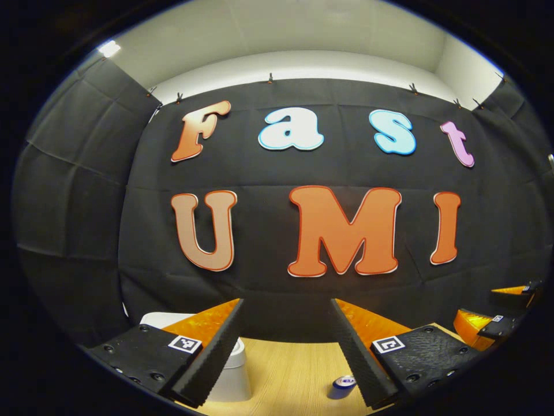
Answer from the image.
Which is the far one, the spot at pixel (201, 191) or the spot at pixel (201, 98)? the spot at pixel (201, 98)
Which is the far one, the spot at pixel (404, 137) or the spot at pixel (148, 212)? the spot at pixel (148, 212)
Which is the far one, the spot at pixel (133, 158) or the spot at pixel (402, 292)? the spot at pixel (133, 158)
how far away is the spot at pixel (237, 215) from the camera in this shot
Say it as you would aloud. sixty-three centimetres
